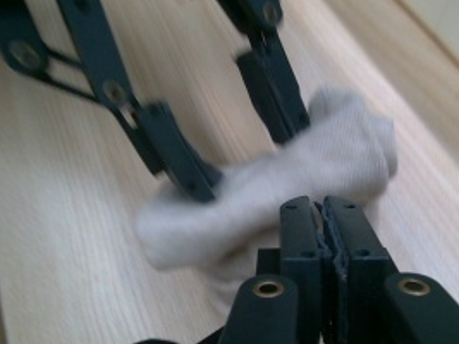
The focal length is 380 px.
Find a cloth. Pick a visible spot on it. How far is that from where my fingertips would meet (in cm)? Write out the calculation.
Where the fingertips would meet: pixel (314, 222), depth ~ 11.2 cm
Cloth: pixel (337, 162), depth ~ 10.0 cm
Ahead = object depth - fingertip depth = 10.0 - 11.2 = -1.2 cm
Right of the fingertips ~ 0.5 cm
Down from the fingertips ~ -1.7 cm
Total distance = sqrt(ahead**2 + right**2 + down**2) = sqrt((-1.2)**2 + 0.5**2 + (-1.7)**2) = 2.1 cm
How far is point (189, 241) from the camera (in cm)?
10.5
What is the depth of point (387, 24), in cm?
22.4
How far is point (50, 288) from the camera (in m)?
0.149
